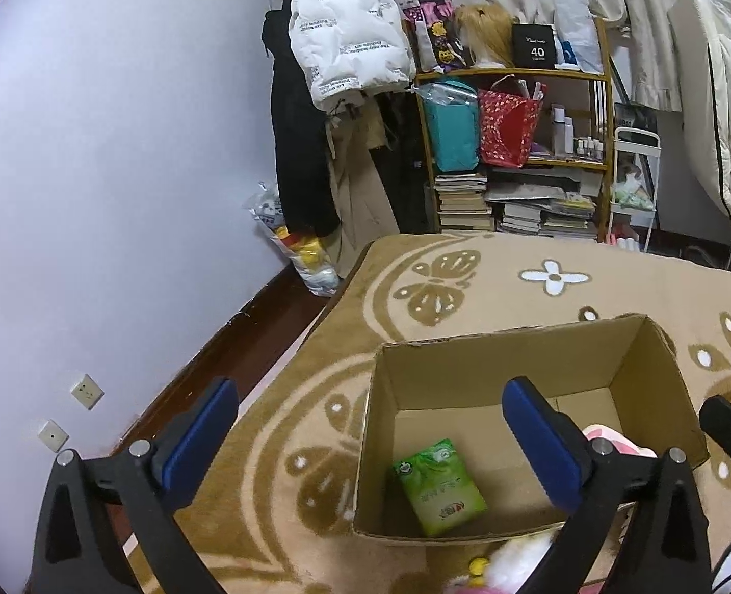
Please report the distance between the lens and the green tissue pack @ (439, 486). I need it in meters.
0.209 m.
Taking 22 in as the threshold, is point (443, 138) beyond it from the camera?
Yes.
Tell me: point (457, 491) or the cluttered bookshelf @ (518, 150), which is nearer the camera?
Point (457, 491).
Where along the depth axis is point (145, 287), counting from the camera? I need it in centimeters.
79.9 cm.
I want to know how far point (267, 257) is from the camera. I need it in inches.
48.6 in.
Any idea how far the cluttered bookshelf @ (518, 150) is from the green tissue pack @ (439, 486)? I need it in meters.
0.990 m.
